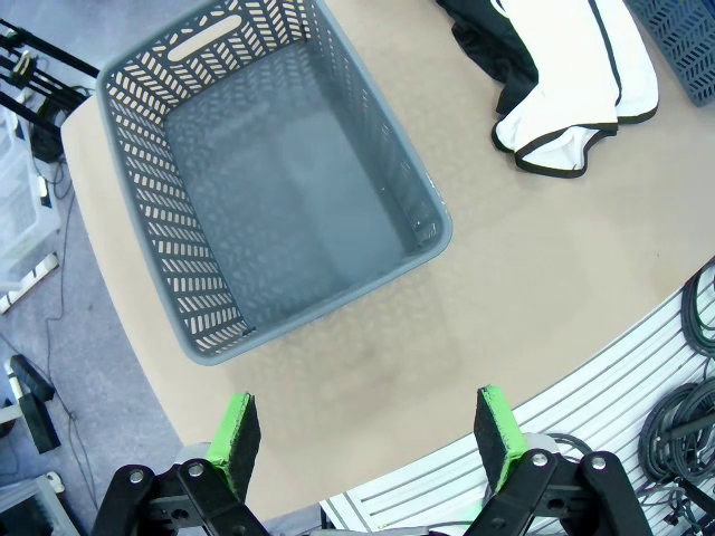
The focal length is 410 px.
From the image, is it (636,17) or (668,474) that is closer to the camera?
(636,17)

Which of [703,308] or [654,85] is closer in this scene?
[654,85]

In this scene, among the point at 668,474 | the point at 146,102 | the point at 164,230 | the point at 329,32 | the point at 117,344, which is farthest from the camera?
the point at 117,344

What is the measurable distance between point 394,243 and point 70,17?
225.8 cm

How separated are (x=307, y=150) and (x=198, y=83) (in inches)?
6.16

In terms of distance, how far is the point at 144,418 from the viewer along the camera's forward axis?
1.333m

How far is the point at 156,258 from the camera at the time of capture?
299mm

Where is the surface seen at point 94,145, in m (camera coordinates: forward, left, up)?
(0.435, 0.341, 0.163)

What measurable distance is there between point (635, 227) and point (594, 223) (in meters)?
0.058

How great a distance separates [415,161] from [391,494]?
0.484m

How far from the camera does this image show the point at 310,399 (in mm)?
407

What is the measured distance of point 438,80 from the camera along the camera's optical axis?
406mm

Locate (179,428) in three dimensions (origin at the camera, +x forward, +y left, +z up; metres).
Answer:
(0.415, 0.204, -0.184)

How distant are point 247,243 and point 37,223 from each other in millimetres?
1427

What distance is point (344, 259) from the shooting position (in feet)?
1.326

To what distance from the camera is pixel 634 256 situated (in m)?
0.385

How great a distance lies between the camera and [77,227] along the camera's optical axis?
1.370 m

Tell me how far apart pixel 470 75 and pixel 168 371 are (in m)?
0.478

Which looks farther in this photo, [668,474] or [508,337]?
[668,474]

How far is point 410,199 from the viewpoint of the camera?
340mm

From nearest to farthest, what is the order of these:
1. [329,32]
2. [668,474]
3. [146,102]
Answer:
[329,32] < [146,102] < [668,474]

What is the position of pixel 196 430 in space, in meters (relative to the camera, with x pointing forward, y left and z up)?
(0.414, 0.182, -0.184)

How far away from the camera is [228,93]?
0.418 metres
